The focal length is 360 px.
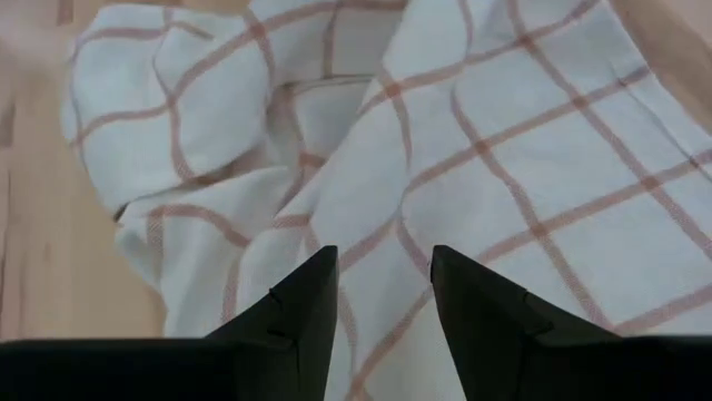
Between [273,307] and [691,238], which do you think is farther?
[691,238]

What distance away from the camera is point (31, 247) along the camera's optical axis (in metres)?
0.211

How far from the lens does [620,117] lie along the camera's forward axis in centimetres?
21.0

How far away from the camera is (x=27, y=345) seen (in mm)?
34

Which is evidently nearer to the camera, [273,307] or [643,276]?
[273,307]

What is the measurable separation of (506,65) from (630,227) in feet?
0.386

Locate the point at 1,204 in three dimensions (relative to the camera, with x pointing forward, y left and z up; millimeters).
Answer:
(225, 223, -1)

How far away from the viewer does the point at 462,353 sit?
0.084m

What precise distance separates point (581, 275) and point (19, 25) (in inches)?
17.47

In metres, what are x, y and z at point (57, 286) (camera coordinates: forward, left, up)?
(0.200, 0.167, -0.047)

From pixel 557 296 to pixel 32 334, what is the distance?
274 mm

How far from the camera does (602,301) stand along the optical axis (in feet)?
0.575

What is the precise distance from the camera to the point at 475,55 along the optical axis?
0.741ft

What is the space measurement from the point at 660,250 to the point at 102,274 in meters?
0.299

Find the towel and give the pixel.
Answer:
(446, 156)

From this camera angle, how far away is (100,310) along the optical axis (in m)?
0.192

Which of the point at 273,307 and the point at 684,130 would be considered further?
the point at 684,130

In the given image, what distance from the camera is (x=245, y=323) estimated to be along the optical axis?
0.201 ft
